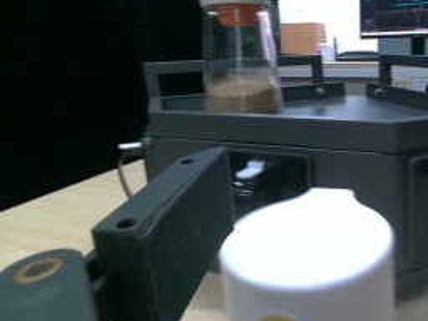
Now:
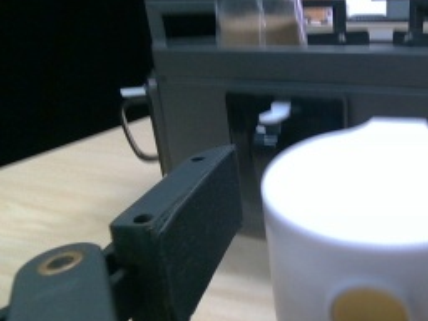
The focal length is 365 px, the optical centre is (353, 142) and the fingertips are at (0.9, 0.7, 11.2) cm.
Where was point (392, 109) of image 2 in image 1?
[347, 166]
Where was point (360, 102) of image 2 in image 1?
[322, 159]
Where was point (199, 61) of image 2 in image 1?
[189, 122]
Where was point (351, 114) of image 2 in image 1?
[315, 169]
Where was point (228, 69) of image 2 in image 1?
[213, 130]
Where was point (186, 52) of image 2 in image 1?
[178, 114]
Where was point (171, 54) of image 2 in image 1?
[164, 115]
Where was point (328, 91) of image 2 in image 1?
[295, 151]
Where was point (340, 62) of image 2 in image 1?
[305, 127]
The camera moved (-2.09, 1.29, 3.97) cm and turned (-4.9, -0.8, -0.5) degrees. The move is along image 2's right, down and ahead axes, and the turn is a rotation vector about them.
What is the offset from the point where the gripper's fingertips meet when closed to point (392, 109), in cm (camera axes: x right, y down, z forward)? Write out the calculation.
Same point in image 1: (347, 166)
Lens distortion: small
Corrected for the turn = (347, 166) rotated by (4.9, 0.8, 0.5) degrees = (352, 135)
Parallax in x = 352 − 392 = -40 px
Pixels from centre = 352 − 353 = -1 px
Depth = (focal length × move right − pixels from centre × move ahead) / parallax = (365 × (-2.09) − (-1) × 3.97) / (-40) = (-762.85 − (-3.97)) / (-40) = -758.88 / (-40) = 19.0 cm
Right of the camera = (x − centre x) × depth / focal length = (392 − 353) × 19.0 / 365 = 2.0 cm
Down from the camera = (y − centre y) × depth / focal length = (109 − 142) × 19.0 / 365 = -1.7 cm
Offset = (right, down, depth) − fingertips = (2.0, -1.7, 19.0) − (0.9, 0.7, 11.2) = (1.1, -2.4, 7.8) cm
Between the fingers? no
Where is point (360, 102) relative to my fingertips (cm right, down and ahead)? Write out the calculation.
Same point in image 1: (322, 159)
Lens distortion: small
Corrected for the turn = (322, 159) rotated by (4.9, 0.8, 0.5) degrees = (327, 128)
Parallax in x = 327 − 360 = -33 px
Pixels from centre = 327 − 353 = -26 px
Depth = (focal length × move right − pixels from centre × move ahead) / parallax = (365 × (-2.09) − (-26) × 3.97) / (-33) = (-762.85 − (-103.22)) / (-33) = -659.63 / (-33) = 20.0 cm
Right of the camera = (x − centre x) × depth / focal length = (360 − 353) × 20.0 / 365 = 0.4 cm
Down from the camera = (y − centre y) × depth / focal length = (102 − 142) × 20.0 / 365 = -2.2 cm
Offset = (right, down, depth) − fingertips = (0.4, -2.2, 20.0) − (0.9, 0.7, 11.2) = (-0.5, -2.9, 8.8) cm
Between the fingers? no
